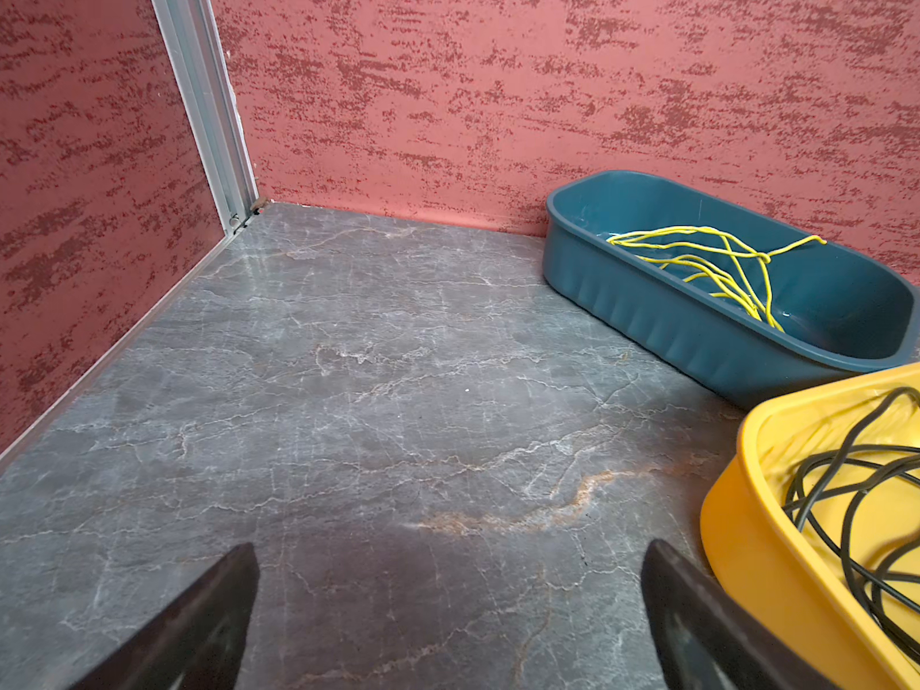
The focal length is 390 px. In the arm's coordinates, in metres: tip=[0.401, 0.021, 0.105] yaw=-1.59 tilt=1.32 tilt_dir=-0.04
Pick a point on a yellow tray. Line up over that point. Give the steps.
Yellow tray: at (777, 568)
Where the gripper would land: (426, 669)
Error right in the image ≈ 0.128 m
Error up in the image ≈ 0.018 m
Image right, in the arm's axes = (cos(yaw), sin(yaw)) = (cos(-1.59), sin(-1.59)) = (-0.019, -1.000)
Image up, in the arm's axes = (-sin(yaw), cos(yaw)) = (1.000, -0.019)
Move = error right × image right + error up × image up = 0.128 × (-0.019, -1.000) + 0.018 × (1.000, -0.019) = (0.016, -0.128) m
Goal = tip + move = (0.401, 0.021) + (0.016, -0.128) = (0.417, -0.107) m
Length of the move = √(0.016² + (-0.128)²) = 0.129 m
Lined up to begin with (within 0.02 m)? 0.129 ≥ 0.02, so no
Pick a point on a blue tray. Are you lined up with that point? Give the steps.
Blue tray: at (850, 307)
Where the gripper would land: (426, 669)
Error right in the image ≈ 0.312 m
Error up in the image ≈ 0.197 m
Image right, in the arm's axes = (cos(yaw), sin(yaw)) = (cos(-1.59), sin(-1.59)) = (-0.019, -1.000)
Image up, in the arm's axes = (-sin(yaw), cos(yaw)) = (1.000, -0.019)
Move = error right × image right + error up × image up = 0.312 × (-0.019, -1.000) + 0.197 × (1.000, -0.019) = (0.191, -0.316) m
Goal = tip + move = (0.401, 0.021) + (0.191, -0.316) = (0.592, -0.295) m
Length of the move = √(0.191² + (-0.316)²) = 0.369 m
Lined up (within 0.02 m)? 0.369 ≥ 0.02, so no
